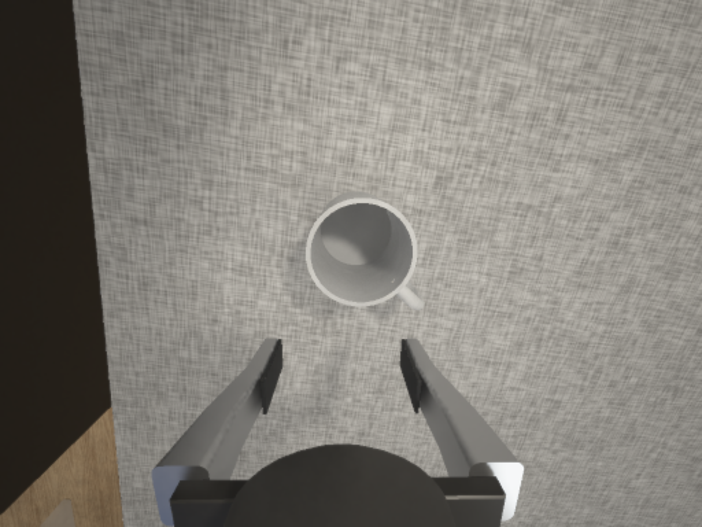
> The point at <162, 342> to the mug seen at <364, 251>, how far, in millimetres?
225 mm
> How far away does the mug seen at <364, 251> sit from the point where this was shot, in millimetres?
267 mm
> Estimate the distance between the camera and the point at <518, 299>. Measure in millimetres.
289 mm
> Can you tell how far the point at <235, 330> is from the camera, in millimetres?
291 mm
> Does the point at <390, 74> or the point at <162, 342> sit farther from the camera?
the point at <162, 342>
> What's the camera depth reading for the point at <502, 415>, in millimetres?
330 mm
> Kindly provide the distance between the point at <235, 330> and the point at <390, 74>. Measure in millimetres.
271 mm
